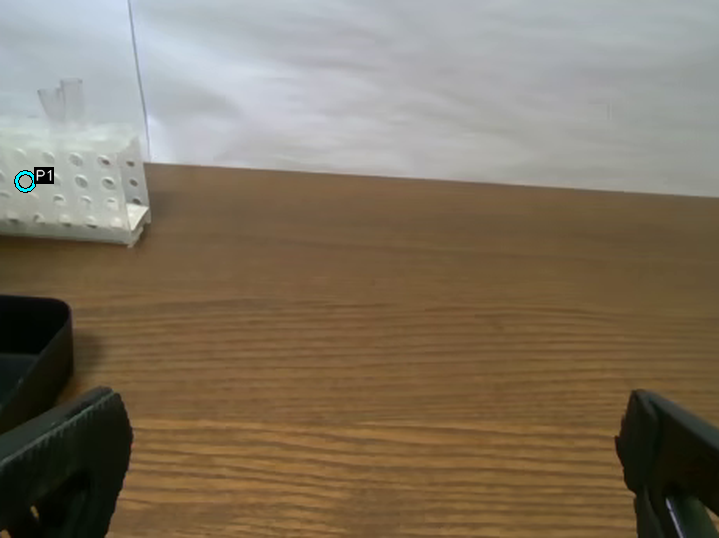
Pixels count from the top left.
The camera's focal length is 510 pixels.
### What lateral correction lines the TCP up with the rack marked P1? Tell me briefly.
Something like 0.293 meters left.

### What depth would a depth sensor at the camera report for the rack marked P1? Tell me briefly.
Maybe 0.418 meters.

